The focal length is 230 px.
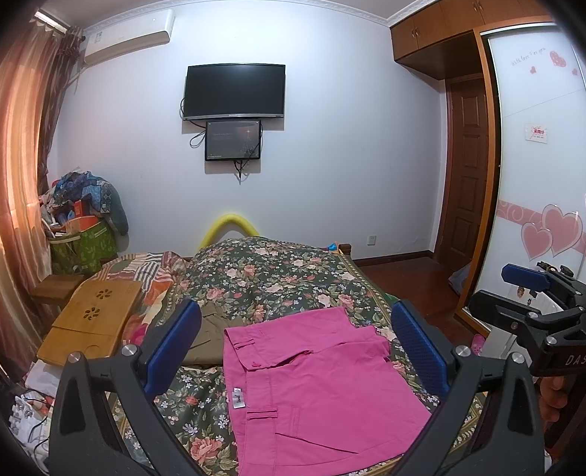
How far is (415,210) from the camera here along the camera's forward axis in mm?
2114

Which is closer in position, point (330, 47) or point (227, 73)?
point (227, 73)

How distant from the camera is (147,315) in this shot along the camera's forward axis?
2.018 feet

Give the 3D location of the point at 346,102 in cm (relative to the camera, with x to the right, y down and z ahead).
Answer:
(43.9, -111.2, 161.0)

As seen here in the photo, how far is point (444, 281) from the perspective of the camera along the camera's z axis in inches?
69.56

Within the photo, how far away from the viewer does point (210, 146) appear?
1.428 meters

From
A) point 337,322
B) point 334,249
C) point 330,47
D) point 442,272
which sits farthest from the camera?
point 442,272

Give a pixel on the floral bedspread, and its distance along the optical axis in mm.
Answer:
[280, 280], 770 mm

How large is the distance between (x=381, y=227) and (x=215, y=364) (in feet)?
6.450

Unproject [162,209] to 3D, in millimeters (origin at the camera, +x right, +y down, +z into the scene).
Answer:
(-1002, -215, 1543)

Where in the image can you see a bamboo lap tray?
(90, 321)

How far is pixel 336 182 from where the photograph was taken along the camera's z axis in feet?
5.953

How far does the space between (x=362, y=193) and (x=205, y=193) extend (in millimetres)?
1291

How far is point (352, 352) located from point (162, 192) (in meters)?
1.657

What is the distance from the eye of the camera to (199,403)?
12.58 inches

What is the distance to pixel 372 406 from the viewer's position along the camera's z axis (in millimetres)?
273

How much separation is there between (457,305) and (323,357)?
1.415 meters

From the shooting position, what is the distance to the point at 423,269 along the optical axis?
2.045 meters
